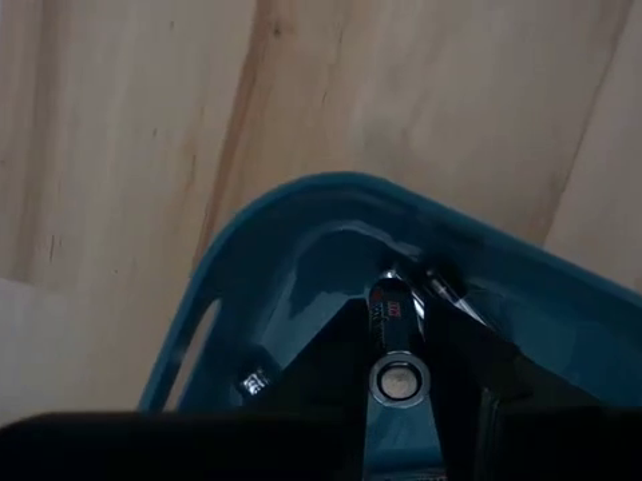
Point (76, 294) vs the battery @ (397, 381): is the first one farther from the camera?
Yep.
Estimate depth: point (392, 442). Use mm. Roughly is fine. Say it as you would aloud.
One hundred eighty-seven millimetres.
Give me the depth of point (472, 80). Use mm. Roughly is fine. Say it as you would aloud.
One hundred sixty-six millimetres.
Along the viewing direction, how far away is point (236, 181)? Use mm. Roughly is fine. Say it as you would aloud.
One hundred seventy-six millimetres.
